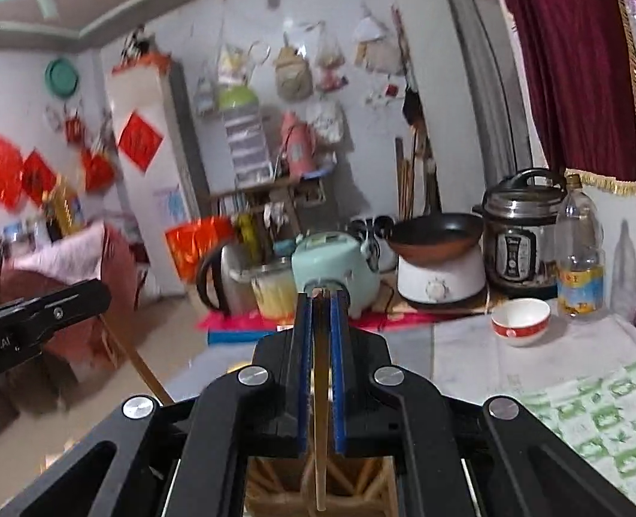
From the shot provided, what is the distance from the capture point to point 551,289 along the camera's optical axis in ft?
2.472

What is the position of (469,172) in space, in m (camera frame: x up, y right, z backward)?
(0.513, 0.939, -2.092)

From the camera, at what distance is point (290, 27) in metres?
2.137

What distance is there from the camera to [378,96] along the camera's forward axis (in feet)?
7.227

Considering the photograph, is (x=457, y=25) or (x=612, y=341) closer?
(x=612, y=341)

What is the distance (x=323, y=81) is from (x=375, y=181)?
2.515 feet

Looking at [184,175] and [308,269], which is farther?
[184,175]

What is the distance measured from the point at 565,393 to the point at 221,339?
902mm

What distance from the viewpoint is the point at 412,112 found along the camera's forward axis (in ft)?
7.018

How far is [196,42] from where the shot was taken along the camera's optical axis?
2.288 m

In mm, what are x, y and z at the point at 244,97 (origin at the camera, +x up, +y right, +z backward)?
(959, -448, -2034)

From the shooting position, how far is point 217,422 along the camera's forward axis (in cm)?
6.8

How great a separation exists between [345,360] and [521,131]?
241.9 cm

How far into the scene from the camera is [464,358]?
659 mm

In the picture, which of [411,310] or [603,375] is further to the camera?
[411,310]

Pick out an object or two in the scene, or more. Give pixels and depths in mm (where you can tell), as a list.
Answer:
- plastic bottle [581,252]: 602 mm
- wooden chopstick [320,426]
- red-and-white bowl [520,319]: 630 mm

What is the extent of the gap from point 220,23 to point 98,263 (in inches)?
73.44

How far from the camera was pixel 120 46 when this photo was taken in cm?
240.4
